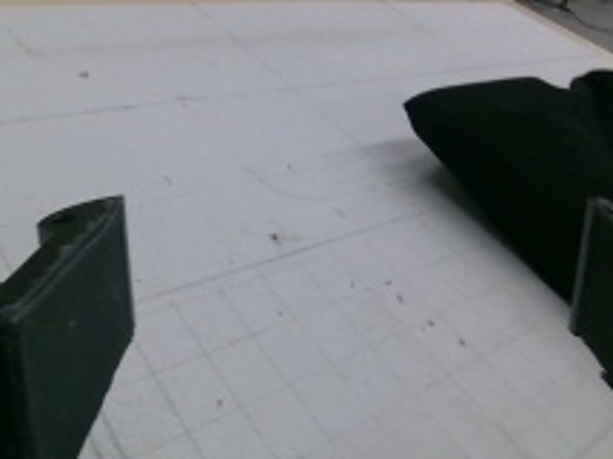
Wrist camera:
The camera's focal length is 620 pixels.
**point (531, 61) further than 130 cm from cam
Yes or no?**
No.

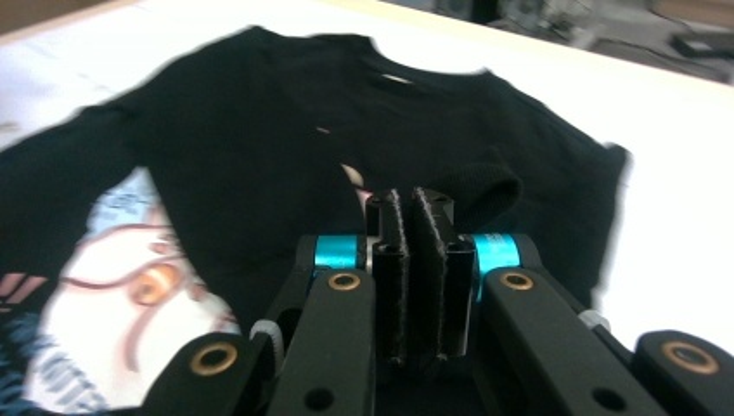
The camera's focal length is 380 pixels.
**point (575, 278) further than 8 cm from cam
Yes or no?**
Yes.

